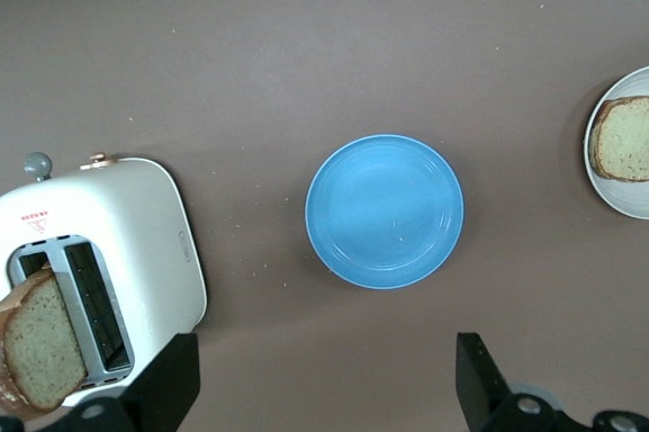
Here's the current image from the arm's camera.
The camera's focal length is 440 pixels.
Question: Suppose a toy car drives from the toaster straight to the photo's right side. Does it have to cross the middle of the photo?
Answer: Yes.

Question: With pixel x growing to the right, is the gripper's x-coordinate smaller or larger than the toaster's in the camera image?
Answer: Larger.

